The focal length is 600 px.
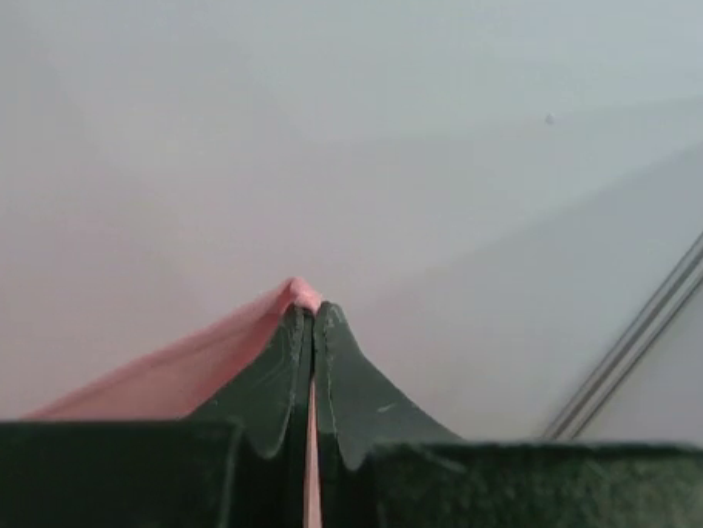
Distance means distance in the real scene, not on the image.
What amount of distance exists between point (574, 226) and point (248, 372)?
2.165 ft

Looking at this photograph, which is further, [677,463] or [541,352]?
[541,352]

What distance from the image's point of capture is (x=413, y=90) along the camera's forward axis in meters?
0.51

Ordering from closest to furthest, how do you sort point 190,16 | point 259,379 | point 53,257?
point 259,379 < point 190,16 < point 53,257

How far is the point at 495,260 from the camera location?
671mm

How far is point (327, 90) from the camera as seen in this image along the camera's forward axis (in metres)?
0.47

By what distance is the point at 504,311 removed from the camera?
731 millimetres

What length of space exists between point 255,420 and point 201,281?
17.98 inches

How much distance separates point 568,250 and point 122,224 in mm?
503

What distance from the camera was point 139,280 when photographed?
0.49m

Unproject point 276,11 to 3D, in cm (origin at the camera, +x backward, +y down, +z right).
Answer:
(-42.0, -18.0, -5.3)

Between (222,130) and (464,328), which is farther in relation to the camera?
(464,328)

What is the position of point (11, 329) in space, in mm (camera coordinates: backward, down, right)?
(-466, 53, -273)

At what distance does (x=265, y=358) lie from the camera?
0.10 metres

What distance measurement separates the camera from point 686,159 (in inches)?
28.26

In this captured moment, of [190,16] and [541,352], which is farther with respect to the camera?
[541,352]

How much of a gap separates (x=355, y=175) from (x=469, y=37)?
5.82 inches

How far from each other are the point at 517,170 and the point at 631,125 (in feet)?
0.47

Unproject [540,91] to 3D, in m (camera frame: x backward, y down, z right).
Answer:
(-0.565, -0.160, 0.175)

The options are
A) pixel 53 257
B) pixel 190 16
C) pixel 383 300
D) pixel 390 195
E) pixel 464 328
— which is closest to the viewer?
pixel 190 16

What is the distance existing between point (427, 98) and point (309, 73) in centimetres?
11.5

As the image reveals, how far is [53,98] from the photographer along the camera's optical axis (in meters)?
0.39

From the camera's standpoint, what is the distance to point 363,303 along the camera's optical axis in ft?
2.04
